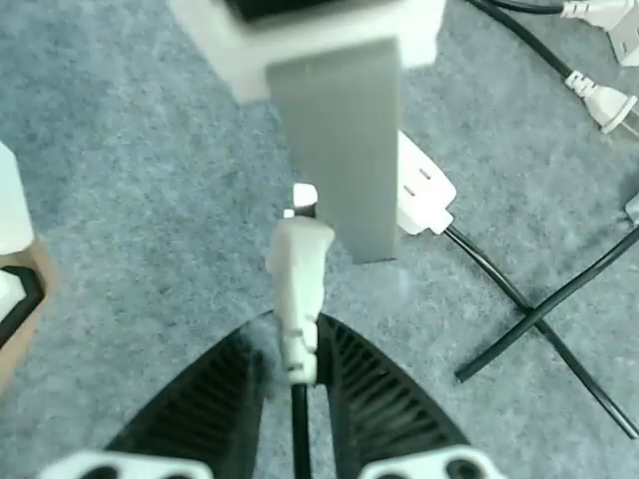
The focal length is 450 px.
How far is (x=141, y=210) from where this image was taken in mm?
198

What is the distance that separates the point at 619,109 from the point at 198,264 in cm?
24.0

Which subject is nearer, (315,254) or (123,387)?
(315,254)

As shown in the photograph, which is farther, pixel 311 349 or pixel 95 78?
pixel 95 78

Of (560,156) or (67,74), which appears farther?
(560,156)

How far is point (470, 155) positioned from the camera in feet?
0.776

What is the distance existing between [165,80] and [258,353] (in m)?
0.164

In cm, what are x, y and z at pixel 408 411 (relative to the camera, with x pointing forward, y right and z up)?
(9.0, 1.6, -3.4)

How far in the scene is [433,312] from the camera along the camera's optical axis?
21.1 centimetres

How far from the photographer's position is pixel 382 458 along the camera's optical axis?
7.9cm

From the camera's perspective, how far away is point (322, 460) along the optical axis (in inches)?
7.34

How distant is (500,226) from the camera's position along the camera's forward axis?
0.229 m

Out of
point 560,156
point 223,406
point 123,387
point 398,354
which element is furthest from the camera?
point 560,156

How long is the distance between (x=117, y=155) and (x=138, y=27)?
68mm

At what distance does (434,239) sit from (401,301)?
1.43 inches

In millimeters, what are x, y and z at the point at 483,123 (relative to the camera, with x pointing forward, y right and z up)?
(244, 83, 63)

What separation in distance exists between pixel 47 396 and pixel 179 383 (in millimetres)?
116

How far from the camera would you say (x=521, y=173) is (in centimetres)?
23.9

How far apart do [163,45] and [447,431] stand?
0.217m

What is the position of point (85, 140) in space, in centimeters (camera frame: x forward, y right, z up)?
(20.3, -11.0, 4.5)

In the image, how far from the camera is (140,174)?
0.203 meters

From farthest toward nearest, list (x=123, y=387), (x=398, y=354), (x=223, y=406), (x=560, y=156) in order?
1. (x=560, y=156)
2. (x=398, y=354)
3. (x=123, y=387)
4. (x=223, y=406)

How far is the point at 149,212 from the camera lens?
0.198 m
